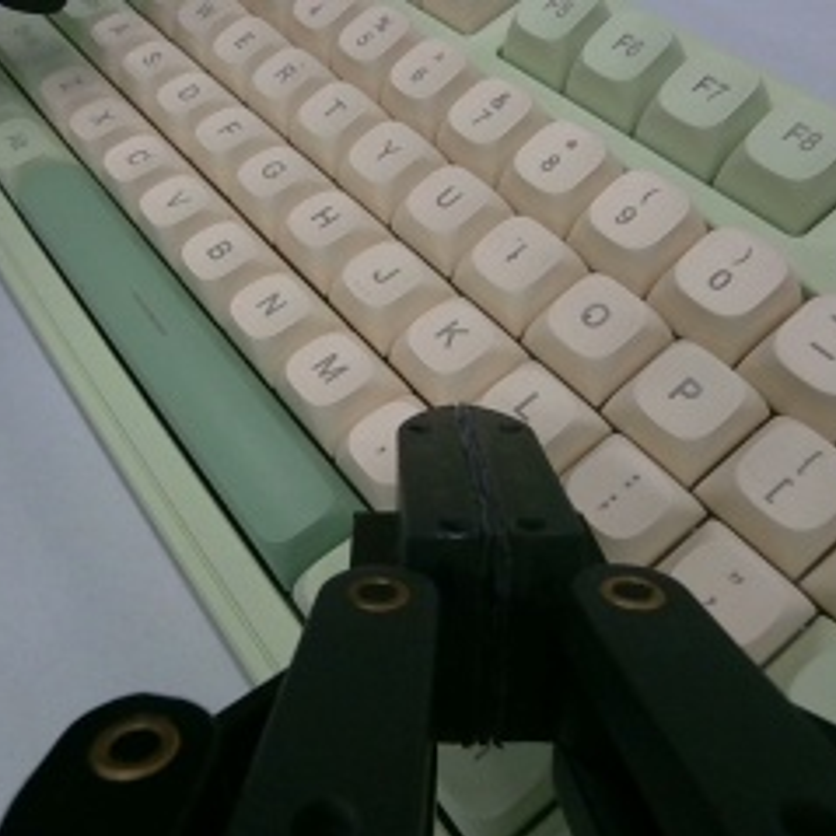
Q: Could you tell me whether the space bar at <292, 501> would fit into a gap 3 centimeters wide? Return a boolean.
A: True
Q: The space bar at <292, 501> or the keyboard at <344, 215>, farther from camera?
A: keyboard
